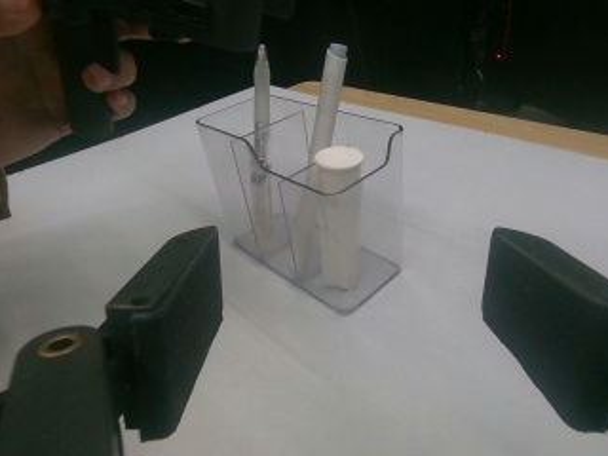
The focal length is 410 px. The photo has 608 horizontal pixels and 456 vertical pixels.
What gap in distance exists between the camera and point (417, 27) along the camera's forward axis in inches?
60.17

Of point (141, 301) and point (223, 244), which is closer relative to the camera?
point (141, 301)

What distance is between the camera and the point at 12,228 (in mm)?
396

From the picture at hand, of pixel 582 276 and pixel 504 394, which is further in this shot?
pixel 504 394

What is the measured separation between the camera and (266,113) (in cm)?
29.5

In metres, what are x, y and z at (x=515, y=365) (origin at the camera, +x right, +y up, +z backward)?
(0.108, -0.070, -0.208)

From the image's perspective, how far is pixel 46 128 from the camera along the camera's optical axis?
0.25 m

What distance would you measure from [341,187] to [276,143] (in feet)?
0.22

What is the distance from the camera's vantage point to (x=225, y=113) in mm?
285

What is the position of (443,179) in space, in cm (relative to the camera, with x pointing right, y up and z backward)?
(12.6, 4.4, -37.0)

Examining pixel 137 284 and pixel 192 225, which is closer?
pixel 137 284

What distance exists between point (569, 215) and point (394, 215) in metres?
0.16

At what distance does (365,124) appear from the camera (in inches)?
9.55

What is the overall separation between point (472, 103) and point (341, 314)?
1829 mm

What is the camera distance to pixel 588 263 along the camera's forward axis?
26.2 cm

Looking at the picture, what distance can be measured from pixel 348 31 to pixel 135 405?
5.175ft

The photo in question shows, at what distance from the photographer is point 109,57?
22.0 centimetres

